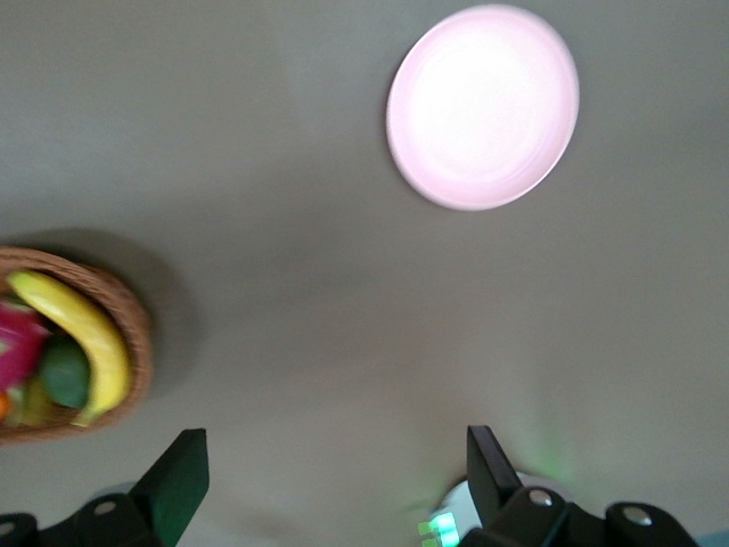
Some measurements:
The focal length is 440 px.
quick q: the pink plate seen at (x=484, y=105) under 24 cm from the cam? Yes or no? No
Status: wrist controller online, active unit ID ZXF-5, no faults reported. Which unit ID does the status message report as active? ZXF-5
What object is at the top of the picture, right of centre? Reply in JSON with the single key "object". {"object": "plate"}
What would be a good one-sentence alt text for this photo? A robot gripper reaches over a grey surface holding a pale pink plate and a wicker basket of fruit.
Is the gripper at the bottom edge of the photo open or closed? The gripper is open.
